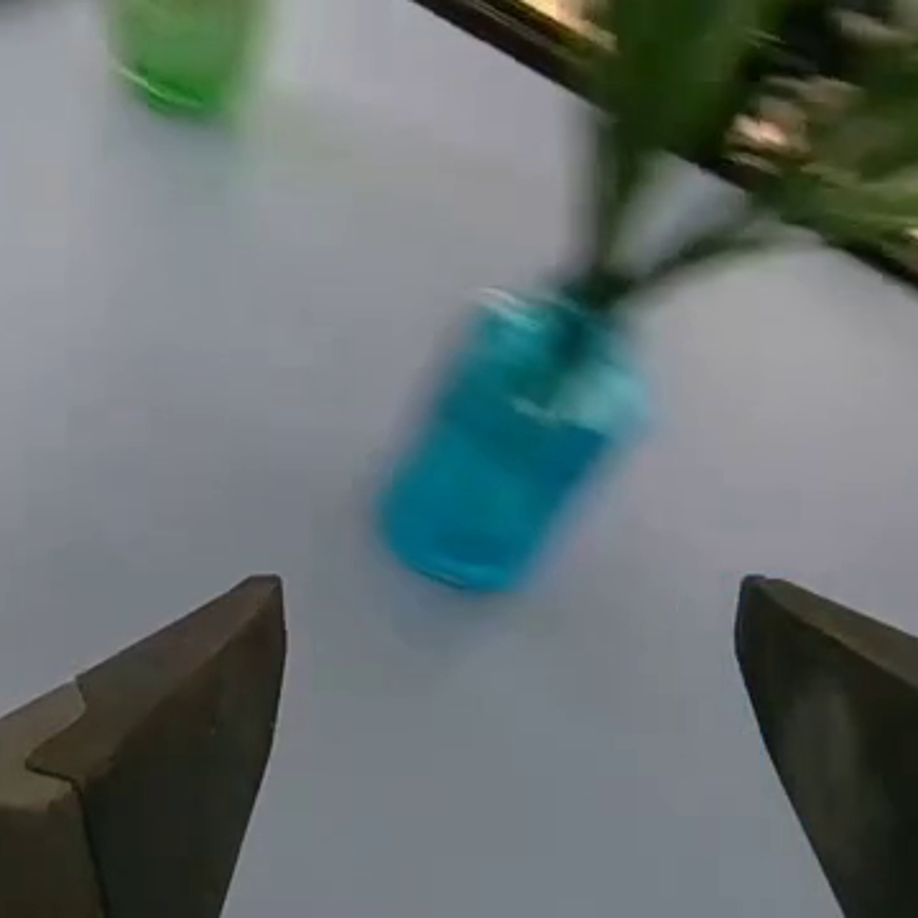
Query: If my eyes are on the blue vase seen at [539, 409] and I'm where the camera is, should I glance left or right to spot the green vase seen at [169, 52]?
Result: Left.
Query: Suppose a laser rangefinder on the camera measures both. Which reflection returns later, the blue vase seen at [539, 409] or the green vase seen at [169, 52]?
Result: The green vase.
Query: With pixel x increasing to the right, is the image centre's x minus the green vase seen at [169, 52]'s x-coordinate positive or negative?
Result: Positive.
